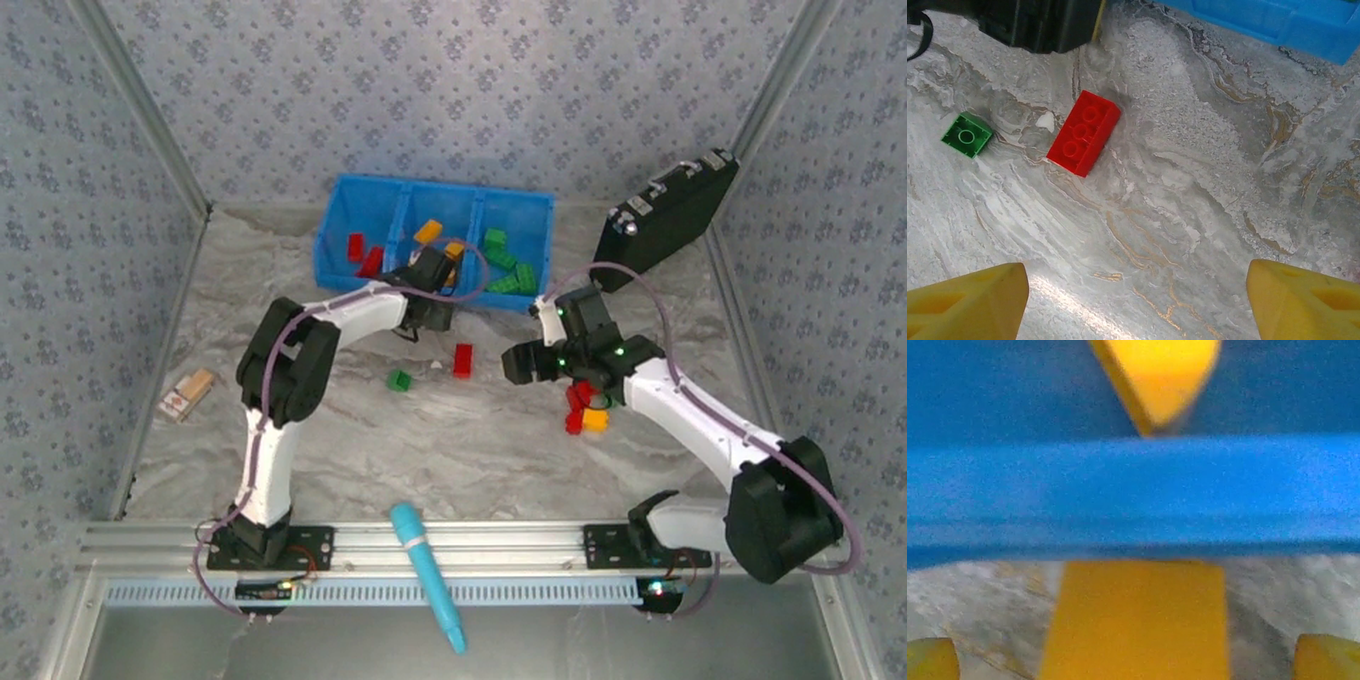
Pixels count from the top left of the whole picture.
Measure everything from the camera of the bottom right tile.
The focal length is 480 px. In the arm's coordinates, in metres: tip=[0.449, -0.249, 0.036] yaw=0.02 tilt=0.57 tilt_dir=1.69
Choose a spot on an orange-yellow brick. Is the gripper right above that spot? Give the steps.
Orange-yellow brick: pixel (1135, 671)
Going straight down, the gripper lands at: (1122, 663)
Gap right in the image ≈ 0.003 m
Gap up in the image ≈ 0.002 m
Image right, in the arm's axes = (cos(yaw), sin(yaw)) = (cos(0.02), sin(0.02)) = (1.000, 0.020)
Image up, in the arm's axes = (-sin(yaw), cos(yaw)) = (-0.020, 1.000)
Move = gap right × image right + gap up × image up = 0.003 × (1.000, 0.020) + 0.002 × (-0.020, 1.000) = (0.003, 0.002) m
New position = tip + move = (0.449, -0.249) + (0.003, 0.002) = (0.452, -0.247) m
Distance to move = √(0.003² + 0.002²) = 0.004 m
Lined up (within 0.02 m)? 0.004 < 0.02, so yes
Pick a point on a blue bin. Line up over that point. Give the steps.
Blue bin: pixel (1111, 501)
Going straight down, the gripper lands at: (1122, 663)
Gap right in the image ≈ 0.002 m
Gap up in the image ≈ 0.028 m
Image right, in the arm's axes = (cos(yaw), sin(yaw)) = (cos(0.02), sin(0.02)) = (1.000, 0.020)
Image up, in the arm's axes = (-sin(yaw), cos(yaw)) = (-0.020, 1.000)
Move = gap right × image right + gap up × image up = 0.002 × (1.000, 0.020) + 0.028 × (-0.020, 1.000) = (0.001, 0.028) m
New position = tip + move = (0.449, -0.249) + (0.001, 0.028) = (0.450, -0.221) m
Distance to move = √(0.001² + 0.028²) = 0.028 m
Lined up to begin with (within 0.02 m)? 0.028 ≥ 0.02, so no
